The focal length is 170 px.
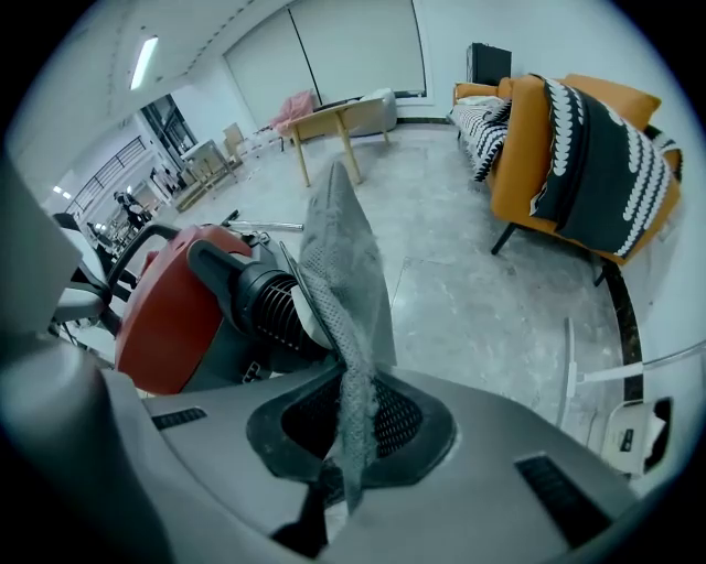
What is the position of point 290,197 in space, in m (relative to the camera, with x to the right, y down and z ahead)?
(-0.451, -0.615, 1.081)

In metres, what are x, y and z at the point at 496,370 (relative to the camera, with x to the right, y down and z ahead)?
(0.376, 0.230, 0.330)

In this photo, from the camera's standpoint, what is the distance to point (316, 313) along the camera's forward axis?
0.100m

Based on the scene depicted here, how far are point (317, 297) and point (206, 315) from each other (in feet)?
0.326

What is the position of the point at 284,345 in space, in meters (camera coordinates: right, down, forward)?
(-0.047, 0.042, 0.105)

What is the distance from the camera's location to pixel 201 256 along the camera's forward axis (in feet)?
0.288

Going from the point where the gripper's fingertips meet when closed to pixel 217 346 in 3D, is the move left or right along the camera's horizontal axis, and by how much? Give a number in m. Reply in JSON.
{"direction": "left", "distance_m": 0.110}

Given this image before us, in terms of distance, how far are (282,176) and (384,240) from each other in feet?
4.798

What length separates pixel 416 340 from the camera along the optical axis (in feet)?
1.406

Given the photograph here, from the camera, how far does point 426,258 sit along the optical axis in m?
0.561

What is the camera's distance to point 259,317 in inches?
4.23

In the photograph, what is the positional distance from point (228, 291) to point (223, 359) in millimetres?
66

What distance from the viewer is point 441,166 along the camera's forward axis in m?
0.908

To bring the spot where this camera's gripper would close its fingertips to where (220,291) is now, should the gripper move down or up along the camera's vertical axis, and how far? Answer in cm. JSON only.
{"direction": "up", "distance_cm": 4.7}

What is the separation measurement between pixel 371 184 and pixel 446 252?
0.652 meters

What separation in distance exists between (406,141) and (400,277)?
1.634 metres

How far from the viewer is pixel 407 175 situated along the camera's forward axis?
35.66 inches

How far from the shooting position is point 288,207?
3.285 ft

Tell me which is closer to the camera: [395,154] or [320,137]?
[395,154]

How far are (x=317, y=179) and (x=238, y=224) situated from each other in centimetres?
68.0

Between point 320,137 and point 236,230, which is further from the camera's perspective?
point 320,137

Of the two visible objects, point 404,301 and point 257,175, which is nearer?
point 404,301

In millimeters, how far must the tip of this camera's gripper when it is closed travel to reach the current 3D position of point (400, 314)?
402

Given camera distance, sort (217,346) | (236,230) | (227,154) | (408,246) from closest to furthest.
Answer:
(217,346)
(408,246)
(236,230)
(227,154)

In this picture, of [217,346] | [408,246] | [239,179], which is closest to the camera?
[217,346]

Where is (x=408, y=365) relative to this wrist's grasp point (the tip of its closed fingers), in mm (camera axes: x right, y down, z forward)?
(150, 160, 293)

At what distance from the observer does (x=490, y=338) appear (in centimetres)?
37.7
